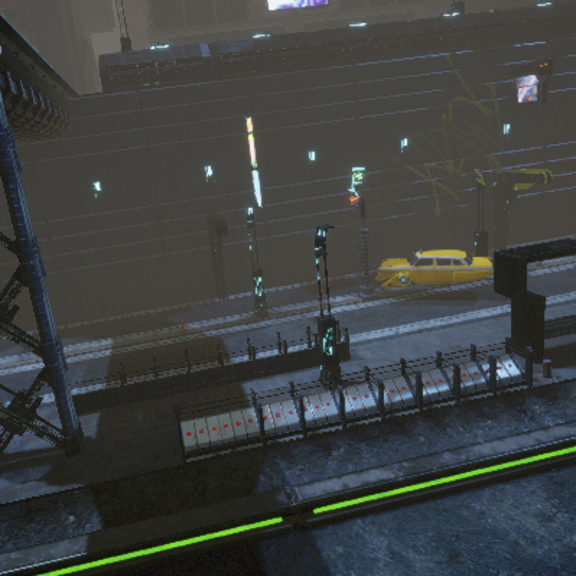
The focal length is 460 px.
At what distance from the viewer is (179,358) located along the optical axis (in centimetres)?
1934

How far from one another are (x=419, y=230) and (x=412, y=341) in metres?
12.5

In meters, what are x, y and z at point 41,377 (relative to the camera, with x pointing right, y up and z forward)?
(-7.09, -2.55, 12.39)

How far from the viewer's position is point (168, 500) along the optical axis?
40.8 feet

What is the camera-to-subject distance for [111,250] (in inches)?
962

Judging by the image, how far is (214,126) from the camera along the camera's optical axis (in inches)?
961

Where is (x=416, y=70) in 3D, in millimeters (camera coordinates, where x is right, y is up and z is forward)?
(7030, 12434, 27043)

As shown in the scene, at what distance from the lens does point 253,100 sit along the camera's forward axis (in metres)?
24.7

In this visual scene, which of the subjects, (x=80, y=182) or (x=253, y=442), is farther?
(x=80, y=182)

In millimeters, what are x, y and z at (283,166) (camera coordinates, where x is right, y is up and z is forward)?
(-432, 6996, 26387)

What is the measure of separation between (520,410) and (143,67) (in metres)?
22.6

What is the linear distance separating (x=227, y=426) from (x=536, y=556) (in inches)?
300

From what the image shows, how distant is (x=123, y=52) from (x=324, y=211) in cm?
1423

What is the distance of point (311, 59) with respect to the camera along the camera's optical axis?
25610 mm

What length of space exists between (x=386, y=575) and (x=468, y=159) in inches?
981

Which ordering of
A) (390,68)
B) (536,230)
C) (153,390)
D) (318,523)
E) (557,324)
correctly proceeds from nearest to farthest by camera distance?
(318,523) < (153,390) < (557,324) < (390,68) < (536,230)

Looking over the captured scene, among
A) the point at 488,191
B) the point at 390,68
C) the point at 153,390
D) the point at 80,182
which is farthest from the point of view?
the point at 488,191

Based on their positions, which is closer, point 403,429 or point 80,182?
point 403,429

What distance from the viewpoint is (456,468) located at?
12.9m

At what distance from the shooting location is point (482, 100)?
28.8m

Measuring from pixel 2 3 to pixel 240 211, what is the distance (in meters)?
26.1

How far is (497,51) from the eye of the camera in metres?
28.2

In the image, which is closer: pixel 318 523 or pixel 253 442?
pixel 318 523
